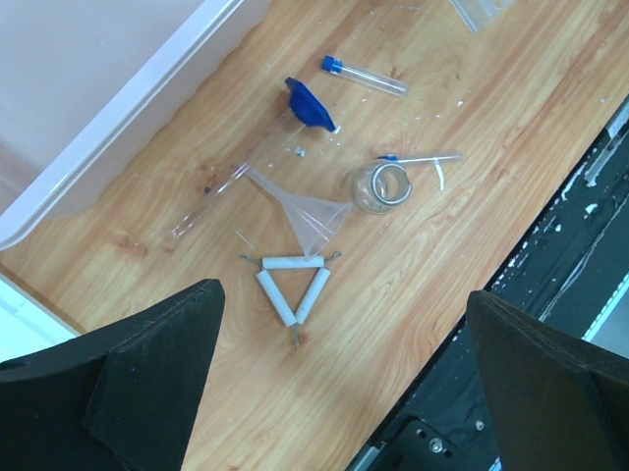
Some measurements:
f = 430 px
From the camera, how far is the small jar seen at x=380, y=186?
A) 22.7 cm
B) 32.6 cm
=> B
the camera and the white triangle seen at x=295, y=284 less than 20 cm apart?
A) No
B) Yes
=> A
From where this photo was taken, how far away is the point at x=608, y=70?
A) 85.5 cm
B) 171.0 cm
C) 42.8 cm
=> C
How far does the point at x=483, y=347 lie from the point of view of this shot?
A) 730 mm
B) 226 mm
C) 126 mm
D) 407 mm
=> C
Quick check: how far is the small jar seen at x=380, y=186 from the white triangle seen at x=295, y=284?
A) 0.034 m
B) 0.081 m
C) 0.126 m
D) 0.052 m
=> C
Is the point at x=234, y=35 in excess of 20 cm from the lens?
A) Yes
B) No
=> A
